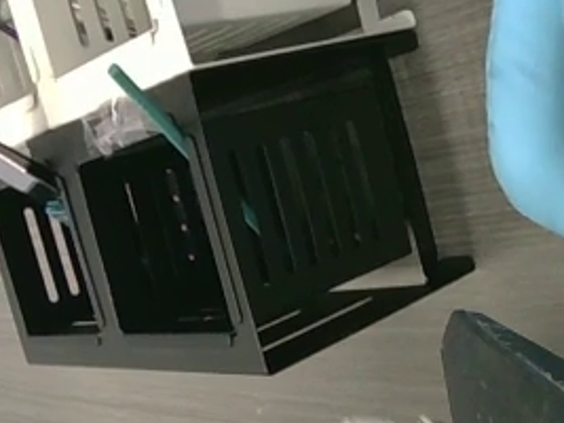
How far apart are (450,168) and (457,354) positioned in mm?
234

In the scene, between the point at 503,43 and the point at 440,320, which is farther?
the point at 440,320

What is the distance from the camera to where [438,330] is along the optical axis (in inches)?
15.54

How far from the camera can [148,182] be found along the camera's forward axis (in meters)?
0.36

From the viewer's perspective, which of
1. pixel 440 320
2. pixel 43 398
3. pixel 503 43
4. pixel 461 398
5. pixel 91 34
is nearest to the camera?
pixel 461 398

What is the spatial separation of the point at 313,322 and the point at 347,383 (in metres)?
0.14

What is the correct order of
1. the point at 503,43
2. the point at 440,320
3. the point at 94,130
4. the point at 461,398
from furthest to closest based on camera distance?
the point at 440,320, the point at 94,130, the point at 503,43, the point at 461,398

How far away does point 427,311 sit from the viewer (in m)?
0.40

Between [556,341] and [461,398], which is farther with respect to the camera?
[556,341]

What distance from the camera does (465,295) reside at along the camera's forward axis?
38.0 cm

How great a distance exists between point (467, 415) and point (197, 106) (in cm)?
16.8

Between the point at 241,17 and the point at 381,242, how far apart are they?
110 mm

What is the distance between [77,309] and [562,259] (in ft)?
0.77

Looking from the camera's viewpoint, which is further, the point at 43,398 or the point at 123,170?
the point at 43,398

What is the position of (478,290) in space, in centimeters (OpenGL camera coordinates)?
(8.6, -3.5, -37.4)

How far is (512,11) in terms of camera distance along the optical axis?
0.807 feet

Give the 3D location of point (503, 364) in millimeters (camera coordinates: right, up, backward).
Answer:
(32, -22, -121)

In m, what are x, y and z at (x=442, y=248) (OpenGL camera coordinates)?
(0.072, -0.017, -0.382)

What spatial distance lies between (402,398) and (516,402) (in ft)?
1.03

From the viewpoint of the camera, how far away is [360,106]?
0.35 meters

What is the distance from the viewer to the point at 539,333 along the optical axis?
1.173 ft

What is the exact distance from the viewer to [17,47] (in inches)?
16.58

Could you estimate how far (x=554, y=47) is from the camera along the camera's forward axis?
0.799ft
